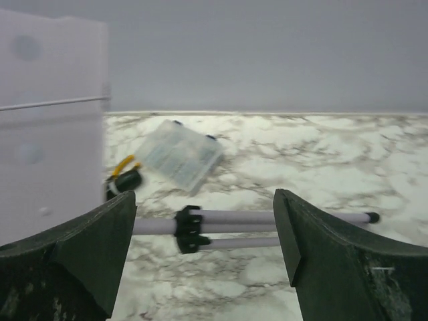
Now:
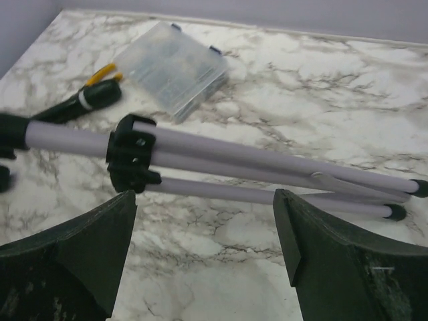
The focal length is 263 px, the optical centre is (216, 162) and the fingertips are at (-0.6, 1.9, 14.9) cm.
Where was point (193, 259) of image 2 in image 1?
[226, 301]
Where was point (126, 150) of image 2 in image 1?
[186, 227]
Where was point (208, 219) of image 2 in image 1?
[231, 267]
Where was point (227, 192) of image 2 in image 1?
[243, 242]
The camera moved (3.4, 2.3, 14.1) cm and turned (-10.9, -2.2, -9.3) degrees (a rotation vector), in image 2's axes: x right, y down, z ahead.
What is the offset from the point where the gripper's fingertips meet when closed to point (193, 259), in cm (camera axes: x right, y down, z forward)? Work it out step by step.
Match in image 1: (226, 301)
Lens distortion: small
With the camera's turn undone = (226, 301) rotated by (10.9, 2.2, 9.3) degrees = (218, 243)
Shift in x = 218 − 193 = 25 px
Pixels from centre = 218 − 216 = 2 px
Depth = (focal length × move right − pixels from centre × move ahead) ÷ shift = (263 × 3.4 − 2 × 14.1) ÷ 25 = (894.2 − 28.2) ÷ 25 = 866 ÷ 25 = 34.6 cm
Right of the camera = (x − centre x) × depth ÷ focal length = (193 − 216) × 34.6 ÷ 263 = -3.0 cm
Down from the camera = (y − centre y) × depth ÷ focal length = (259 − 162) × 34.6 ÷ 263 = 12.8 cm
Offset = (right, down, depth) − fingertips = (-3.0, 12.8, 34.6) − (-0.6, 1.9, 14.9) = (-2.4, 10.9, 19.7) cm
Would closing now pinch that exact spot? no
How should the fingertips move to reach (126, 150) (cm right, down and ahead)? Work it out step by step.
Match in image 1: (186, 227)
Lens distortion: small
With the camera's turn undone = (186, 227) rotated by (10.9, 2.2, 9.3) degrees = (191, 171)
Shift in x = 191 − 126 = 65 px
Pixels from centre = 191 − 216 = -25 px
Depth = (focal length × move right − pixels from centre × move ahead) ÷ shift = (263 × 3.4 − (-25) × 14.1) ÷ 65 = (894.2 − (-352.5)) ÷ 65 = 1246.7 ÷ 65 = 19.2 cm
Right of the camera = (x − centre x) × depth ÷ focal length = (126 − 216) × 19.2 ÷ 263 = -6.6 cm
Down from the camera = (y − centre y) × depth ÷ focal length = (150 − 162) × 19.2 ÷ 263 = -0.9 cm
Offset = (right, down, depth) − fingertips = (-6.6, -0.9, 19.2) − (-0.6, 1.9, 14.9) = (-6.0, -2.8, 4.3) cm
Would closing now pinch that exact spot? no
